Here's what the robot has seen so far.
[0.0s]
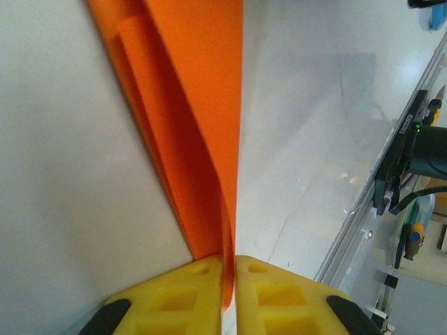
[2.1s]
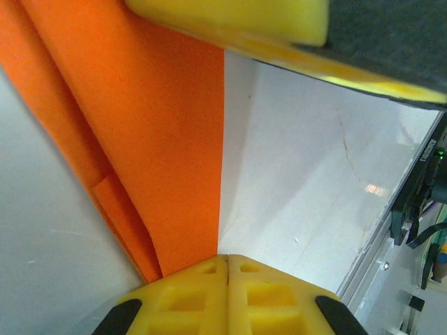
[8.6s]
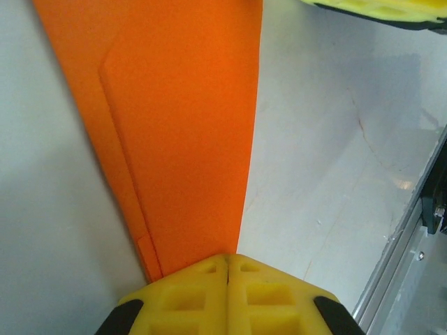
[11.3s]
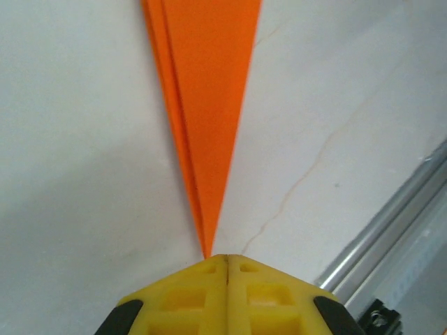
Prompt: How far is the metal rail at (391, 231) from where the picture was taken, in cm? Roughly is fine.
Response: Approximately 22 centimeters.

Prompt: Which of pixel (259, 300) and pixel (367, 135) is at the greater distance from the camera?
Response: Pixel (367, 135).

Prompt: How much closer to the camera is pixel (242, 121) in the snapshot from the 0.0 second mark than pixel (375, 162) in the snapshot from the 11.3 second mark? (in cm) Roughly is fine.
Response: 8 centimeters.

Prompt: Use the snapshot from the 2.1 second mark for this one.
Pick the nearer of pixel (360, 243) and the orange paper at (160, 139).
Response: The orange paper at (160, 139).

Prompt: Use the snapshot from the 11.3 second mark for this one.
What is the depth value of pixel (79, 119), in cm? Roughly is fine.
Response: Approximately 8 centimeters.

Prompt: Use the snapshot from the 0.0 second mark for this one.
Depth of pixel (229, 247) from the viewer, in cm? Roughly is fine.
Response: Approximately 9 centimeters.

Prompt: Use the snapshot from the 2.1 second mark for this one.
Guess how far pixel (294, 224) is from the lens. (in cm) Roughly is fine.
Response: Approximately 13 centimeters.

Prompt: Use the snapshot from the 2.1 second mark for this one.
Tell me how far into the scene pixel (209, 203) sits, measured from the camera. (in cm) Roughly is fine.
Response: Approximately 8 centimeters.

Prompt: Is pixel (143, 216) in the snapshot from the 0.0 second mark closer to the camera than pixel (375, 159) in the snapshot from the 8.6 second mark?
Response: Yes.

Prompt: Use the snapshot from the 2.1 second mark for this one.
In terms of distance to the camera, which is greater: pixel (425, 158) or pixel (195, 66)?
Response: Pixel (425, 158).

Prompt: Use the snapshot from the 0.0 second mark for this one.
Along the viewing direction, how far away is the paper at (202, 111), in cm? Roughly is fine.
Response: Approximately 7 centimeters.

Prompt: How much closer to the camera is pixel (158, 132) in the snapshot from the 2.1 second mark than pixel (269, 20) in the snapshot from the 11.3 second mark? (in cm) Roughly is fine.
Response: 4 centimeters.

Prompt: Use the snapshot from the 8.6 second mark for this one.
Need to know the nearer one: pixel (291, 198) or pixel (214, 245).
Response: Pixel (214, 245).

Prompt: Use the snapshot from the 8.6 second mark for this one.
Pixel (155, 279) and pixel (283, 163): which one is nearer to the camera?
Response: Pixel (155, 279).

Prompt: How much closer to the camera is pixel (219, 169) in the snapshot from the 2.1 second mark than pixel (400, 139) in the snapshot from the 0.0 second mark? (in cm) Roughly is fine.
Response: 24 centimeters.

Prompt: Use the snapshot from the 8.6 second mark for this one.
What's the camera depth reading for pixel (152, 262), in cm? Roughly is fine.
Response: Approximately 7 centimeters.

